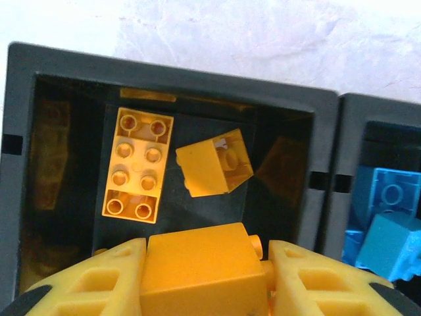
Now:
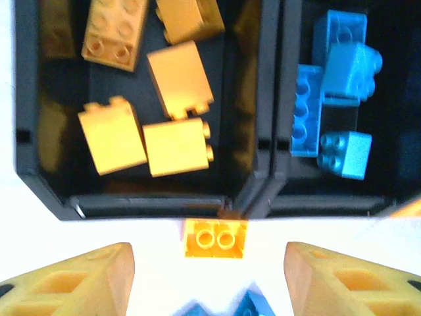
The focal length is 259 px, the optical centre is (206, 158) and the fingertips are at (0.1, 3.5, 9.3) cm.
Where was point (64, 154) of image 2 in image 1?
out of view
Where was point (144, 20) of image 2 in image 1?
[166, 168]
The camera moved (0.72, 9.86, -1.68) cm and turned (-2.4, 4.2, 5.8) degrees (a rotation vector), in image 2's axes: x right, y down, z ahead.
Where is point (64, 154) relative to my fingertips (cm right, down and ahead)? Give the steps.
In image 1: out of view, so can't triangulate
Depth by eye: about 14.8 cm
Right of the camera = (x - centre x) * depth / focal length = (64 - 206) * 14.8 / 259 = -8.1 cm
Down from the camera = (y - centre y) * depth / focal length = (154 - 158) * 14.8 / 259 = -0.2 cm
Offset = (right, down, depth) - fingertips = (-8.1, -0.2, 14.8) - (0.1, 3.5, 9.3) = (-8.2, -3.7, 5.5) cm
If I closed now, would that point be between the fingertips? no
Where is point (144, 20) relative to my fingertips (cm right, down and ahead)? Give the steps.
In image 1: (166, 168)
Lens distortion: small
With the camera's turn undone = (166, 168) rotated by (2.4, -4.2, -5.8) degrees = (147, 162)
Shift in y = 162 - 20 = 142 px
Pixels from centre = 162 - 158 = 4 px
Depth = (focal length * move down - pixels from centre * move ahead) / shift = (259 * 9.86 - 4 * (-1.68)) / 142 = (2553.74 - (-6.72)) / 142 = 2560.46 / 142 = 18.0 cm
Right of the camera = (x - centre x) * depth / focal length = (144 - 206) * 18.0 / 259 = -4.3 cm
Down from the camera = (y - centre y) * depth / focal length = (20 - 158) * 18.0 / 259 = -9.6 cm
Offset = (right, down, depth) - fingertips = (-4.3, -9.6, 18.0) - (0.1, 3.5, 9.3) = (-4.4, -13.1, 8.7) cm
If I closed now, would that point be between the fingertips? no
